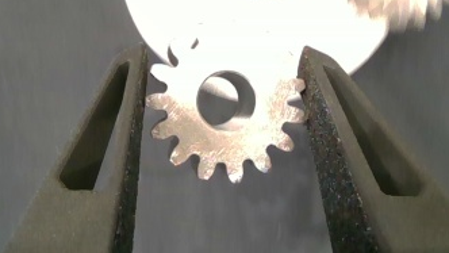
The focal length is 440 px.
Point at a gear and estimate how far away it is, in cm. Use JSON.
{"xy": [226, 66], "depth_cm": 11.2}
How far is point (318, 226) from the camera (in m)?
0.23
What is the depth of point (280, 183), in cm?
22.3
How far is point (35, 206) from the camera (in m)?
0.07
